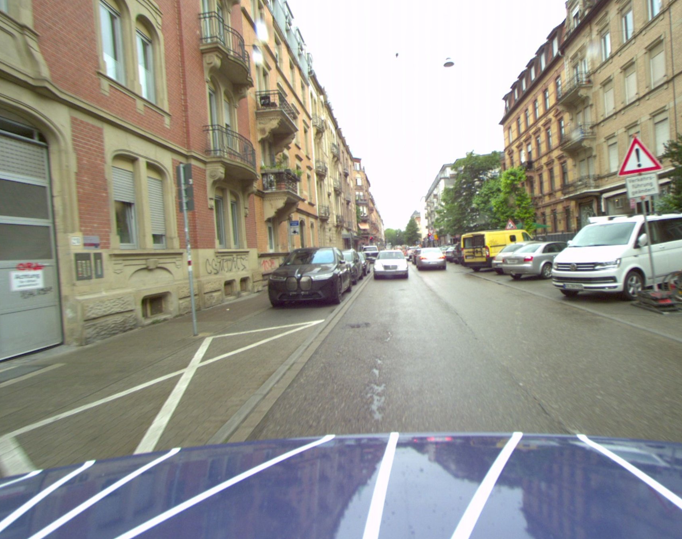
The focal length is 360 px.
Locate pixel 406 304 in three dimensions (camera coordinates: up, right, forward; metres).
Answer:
(-1.02, 1.99, 10.50)

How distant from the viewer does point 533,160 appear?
1304 inches

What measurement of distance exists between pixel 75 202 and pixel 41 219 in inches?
22.8

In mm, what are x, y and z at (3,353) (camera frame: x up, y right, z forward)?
(-1223, -4947, 6390)

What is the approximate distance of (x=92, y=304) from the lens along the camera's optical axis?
7610mm

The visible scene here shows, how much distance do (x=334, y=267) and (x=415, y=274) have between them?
10763mm

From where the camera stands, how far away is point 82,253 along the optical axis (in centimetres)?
750

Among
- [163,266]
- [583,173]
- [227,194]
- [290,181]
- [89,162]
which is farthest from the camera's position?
[583,173]

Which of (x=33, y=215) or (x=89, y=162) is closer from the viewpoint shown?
(x=33, y=215)

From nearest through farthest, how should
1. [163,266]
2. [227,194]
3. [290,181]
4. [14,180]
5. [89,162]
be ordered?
[14,180] → [89,162] → [163,266] → [227,194] → [290,181]

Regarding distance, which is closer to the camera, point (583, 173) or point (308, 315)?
point (308, 315)

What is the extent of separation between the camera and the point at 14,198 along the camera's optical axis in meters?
6.92

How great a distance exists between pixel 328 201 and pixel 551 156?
20.0 meters

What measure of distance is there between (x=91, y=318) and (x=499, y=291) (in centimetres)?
1082

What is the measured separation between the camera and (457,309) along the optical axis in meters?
9.04

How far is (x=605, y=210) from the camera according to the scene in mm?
21444

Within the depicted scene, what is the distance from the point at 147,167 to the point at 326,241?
871 inches

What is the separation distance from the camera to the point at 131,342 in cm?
800

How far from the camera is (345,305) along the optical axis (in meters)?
11.1

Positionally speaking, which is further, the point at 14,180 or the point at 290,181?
the point at 290,181

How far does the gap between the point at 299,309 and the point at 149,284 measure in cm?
364

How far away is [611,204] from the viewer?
837 inches

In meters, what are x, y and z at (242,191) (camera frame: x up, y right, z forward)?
(2.93, -3.51, 14.24)
